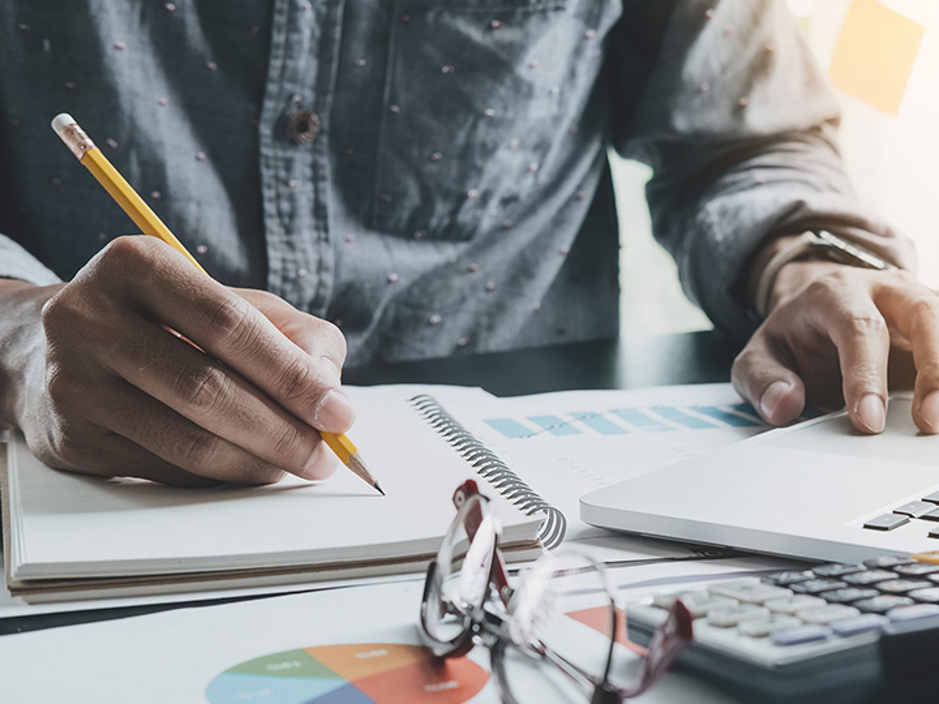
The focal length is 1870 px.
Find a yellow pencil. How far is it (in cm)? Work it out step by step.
Pixel: (162, 232)
Opposite edges: (58, 115), (381, 493)
Size in pixels = √((381 - 58)² + (493 - 115)²) = 497 px
Actual size ≈ 15.9 cm
Depth = focal length × actual size / size in pixels = 1870 × 15.9 / 497 = 59.8 cm
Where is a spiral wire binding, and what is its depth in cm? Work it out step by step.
Pixel: (492, 468)
Opposite edges: (414, 396), (564, 537)
Size in pixels = √((564 - 414)² + (537 - 396)²) = 206 px
Actual size ≈ 6.5 cm
Depth = focal length × actual size / size in pixels = 1870 × 6.5 / 206 = 59.0 cm
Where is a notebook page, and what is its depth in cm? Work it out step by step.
Pixel: (252, 511)
Opposite edges: (17, 539), (537, 519)
Size in pixels = √((537 - 17)² + (539 - 519)²) = 520 px
Actual size ≈ 15.2 cm
Depth = focal length × actual size / size in pixels = 1870 × 15.2 / 520 = 54.7 cm
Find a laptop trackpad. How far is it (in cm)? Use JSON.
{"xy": [918, 445], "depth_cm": 61.8}
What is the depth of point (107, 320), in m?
0.565
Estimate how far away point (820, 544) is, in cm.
51.0
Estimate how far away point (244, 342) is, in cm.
55.9
